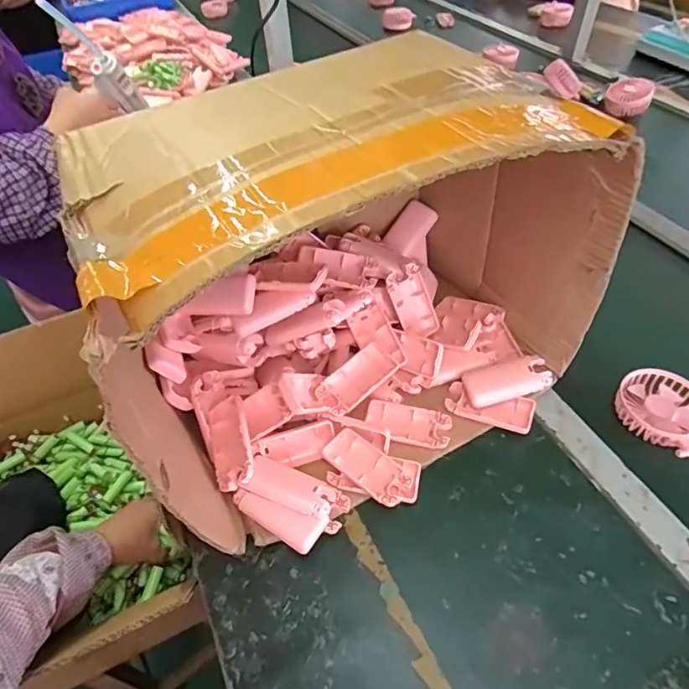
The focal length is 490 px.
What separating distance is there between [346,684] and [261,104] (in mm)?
483

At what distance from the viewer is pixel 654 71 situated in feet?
3.988

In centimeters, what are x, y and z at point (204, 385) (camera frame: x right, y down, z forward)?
(-14.8, 4.4, 51.4)

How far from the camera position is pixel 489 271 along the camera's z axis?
2.005 feet

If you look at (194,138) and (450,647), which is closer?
(194,138)

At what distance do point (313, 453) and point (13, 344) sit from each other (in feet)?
1.470

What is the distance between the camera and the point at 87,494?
2.228 ft

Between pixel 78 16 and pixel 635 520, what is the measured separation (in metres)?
2.061

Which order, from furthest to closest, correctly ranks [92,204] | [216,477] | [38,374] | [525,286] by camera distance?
[38,374]
[525,286]
[216,477]
[92,204]

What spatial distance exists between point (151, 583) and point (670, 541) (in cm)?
55.9

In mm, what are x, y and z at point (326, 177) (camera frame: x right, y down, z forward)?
(-12, -112, 326)

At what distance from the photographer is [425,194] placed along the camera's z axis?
655mm

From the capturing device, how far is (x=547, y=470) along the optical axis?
1.687 ft

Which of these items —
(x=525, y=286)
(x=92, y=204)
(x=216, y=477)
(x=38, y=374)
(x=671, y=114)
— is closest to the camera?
(x=92, y=204)

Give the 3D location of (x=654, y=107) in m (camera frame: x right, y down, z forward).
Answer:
(0.663, -0.507, 1.042)

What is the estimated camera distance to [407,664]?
41.7 centimetres

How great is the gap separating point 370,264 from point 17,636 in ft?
1.528

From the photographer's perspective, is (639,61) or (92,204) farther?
(639,61)

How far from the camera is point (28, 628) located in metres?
0.380

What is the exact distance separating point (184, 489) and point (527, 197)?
0.434 metres

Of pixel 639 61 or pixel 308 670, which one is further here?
pixel 639 61

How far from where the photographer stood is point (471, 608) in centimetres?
44.0

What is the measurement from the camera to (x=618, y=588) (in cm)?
44.0
